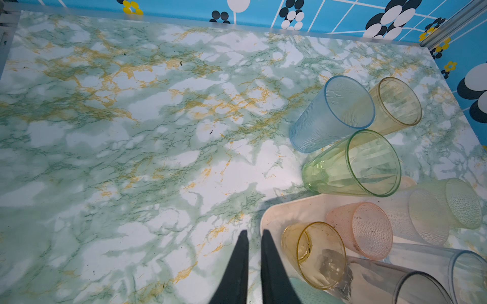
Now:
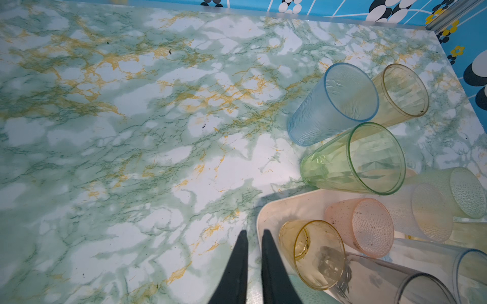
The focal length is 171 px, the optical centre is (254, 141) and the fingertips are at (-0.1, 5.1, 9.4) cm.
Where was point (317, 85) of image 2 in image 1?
[317, 96]
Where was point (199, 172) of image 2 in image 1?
[206, 175]
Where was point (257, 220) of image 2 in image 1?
[260, 222]
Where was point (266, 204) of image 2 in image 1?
[269, 207]
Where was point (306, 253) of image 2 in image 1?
[307, 256]
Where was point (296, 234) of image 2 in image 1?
[298, 236]
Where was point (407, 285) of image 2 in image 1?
[405, 283]
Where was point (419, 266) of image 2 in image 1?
[416, 267]
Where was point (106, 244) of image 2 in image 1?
[116, 242]
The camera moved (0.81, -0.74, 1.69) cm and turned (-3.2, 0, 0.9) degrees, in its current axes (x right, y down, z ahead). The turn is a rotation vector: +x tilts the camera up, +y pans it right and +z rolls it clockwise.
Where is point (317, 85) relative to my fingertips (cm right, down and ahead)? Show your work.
Same point in image 1: (317, 96)
Lens distortion: small
Corrected for the turn = (317, 96) rotated by (3.2, 0, -0.9) degrees = (317, 85)
Parallax in x = 317 - 317 = 0 px, too small to triangulate
Depth by eye ≈ 23.9 cm
Right of the camera ≈ 8.7 cm
Down from the camera ≈ -7.2 cm
From the fingertips = (right, down, depth) - fingertips = (8.7, -7.2, 23.9) - (-0.1, 5.1, 9.4) = (8.8, -12.3, 14.5) cm
Between the fingers? no
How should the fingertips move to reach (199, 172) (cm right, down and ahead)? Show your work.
Same point in image 1: (206, 175)
Lens distortion: small
Corrected for the turn = (206, 175) rotated by (3.2, 0, -0.9) degrees = (207, 166)
Parallax in x = 207 - 199 = 8 px, too small to triangulate
Depth by eye ≈ 28.6 cm
Right of the camera ≈ -9.1 cm
Down from the camera ≈ 4.9 cm
From the fingertips = (right, down, depth) - fingertips = (-9.1, 4.9, 28.6) - (-0.1, 5.1, 9.4) = (-9.0, -0.2, 19.2) cm
Between the fingers? no
